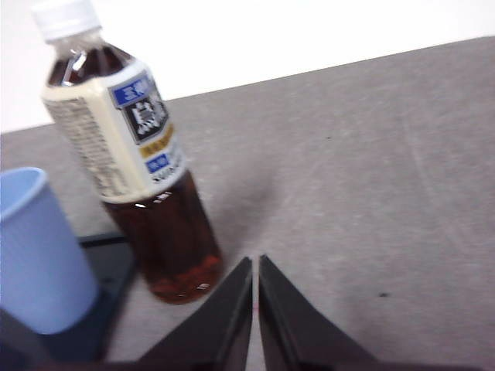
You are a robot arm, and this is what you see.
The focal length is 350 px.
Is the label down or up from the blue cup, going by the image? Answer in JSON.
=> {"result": "up"}
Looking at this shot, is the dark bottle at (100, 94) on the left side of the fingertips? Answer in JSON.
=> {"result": true}
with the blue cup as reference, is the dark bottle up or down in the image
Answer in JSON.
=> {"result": "up"}
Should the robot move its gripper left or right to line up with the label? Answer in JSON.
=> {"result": "left"}
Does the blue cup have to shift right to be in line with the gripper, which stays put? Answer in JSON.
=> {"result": true}
